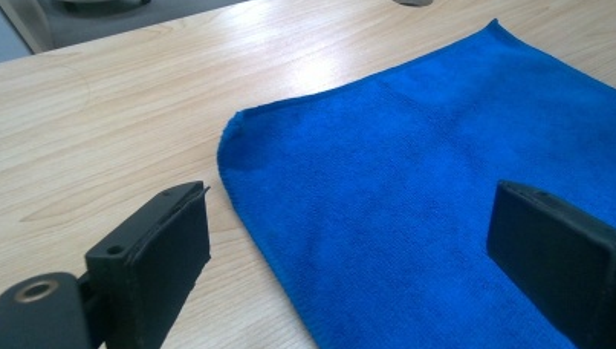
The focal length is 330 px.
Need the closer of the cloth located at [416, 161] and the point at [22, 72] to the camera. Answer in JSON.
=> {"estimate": "cloth located at [416, 161]"}
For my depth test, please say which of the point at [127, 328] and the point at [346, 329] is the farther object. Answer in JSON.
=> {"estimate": "point at [346, 329]"}
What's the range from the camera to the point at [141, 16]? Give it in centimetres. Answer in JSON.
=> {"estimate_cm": 151.6}
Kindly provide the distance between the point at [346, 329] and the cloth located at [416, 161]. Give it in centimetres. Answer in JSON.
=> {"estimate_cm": 11.3}
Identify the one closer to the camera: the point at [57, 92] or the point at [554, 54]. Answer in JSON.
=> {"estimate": "point at [57, 92]"}
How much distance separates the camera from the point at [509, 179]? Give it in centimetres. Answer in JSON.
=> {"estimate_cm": 20.2}
